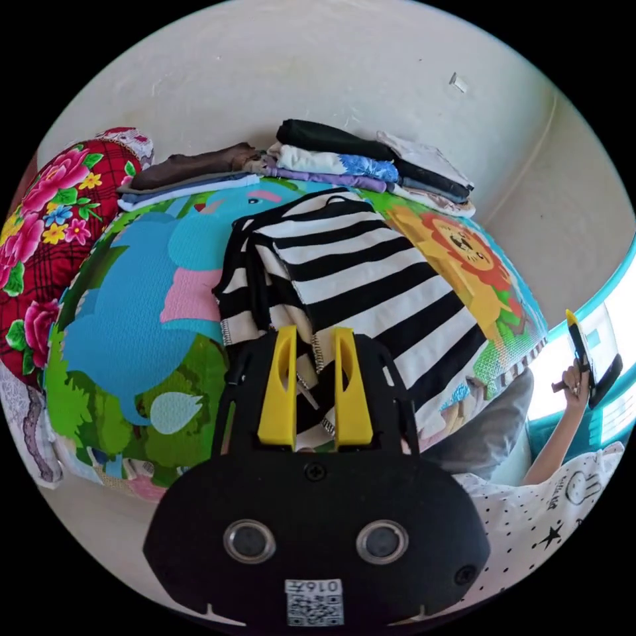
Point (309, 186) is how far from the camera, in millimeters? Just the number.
543
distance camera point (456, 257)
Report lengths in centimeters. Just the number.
47.7
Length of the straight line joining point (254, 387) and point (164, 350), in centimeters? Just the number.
23.7
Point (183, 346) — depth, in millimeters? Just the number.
224
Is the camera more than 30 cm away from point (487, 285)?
Yes
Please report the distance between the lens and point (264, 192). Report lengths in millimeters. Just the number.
473
